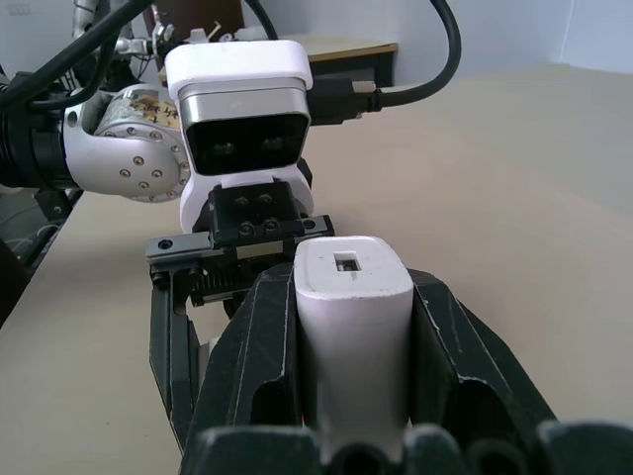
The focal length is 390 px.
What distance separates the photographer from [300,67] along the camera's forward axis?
12.9cm

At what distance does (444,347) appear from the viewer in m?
0.062

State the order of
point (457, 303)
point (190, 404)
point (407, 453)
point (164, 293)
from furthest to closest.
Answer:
point (164, 293) → point (190, 404) → point (457, 303) → point (407, 453)

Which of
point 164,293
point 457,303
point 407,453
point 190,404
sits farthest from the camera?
point 164,293

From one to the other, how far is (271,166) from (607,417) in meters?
0.164

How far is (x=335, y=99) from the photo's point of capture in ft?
0.508

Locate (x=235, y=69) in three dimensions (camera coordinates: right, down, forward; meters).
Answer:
(-0.024, -0.052, 0.122)

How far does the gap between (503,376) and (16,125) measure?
0.256 m

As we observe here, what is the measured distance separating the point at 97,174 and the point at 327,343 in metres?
0.201

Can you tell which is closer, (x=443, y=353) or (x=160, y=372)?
(x=443, y=353)

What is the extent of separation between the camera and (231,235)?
15.2 cm

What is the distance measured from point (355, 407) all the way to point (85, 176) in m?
0.210

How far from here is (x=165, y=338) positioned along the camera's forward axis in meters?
0.130

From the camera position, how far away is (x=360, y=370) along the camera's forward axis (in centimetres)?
7.1

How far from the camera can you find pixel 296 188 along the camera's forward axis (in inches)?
7.17

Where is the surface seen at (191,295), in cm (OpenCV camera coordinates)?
(-5.0, 2.5, 16.2)

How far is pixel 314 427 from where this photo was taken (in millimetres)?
74

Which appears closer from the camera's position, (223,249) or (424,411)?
(424,411)

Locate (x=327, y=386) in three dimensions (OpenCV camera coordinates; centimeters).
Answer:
(0.3, 2.8, 7.2)

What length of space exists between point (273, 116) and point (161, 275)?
0.074 meters

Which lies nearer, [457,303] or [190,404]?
[457,303]

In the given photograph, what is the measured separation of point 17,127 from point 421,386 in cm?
24.4

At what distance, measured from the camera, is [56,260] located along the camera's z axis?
0.295 metres
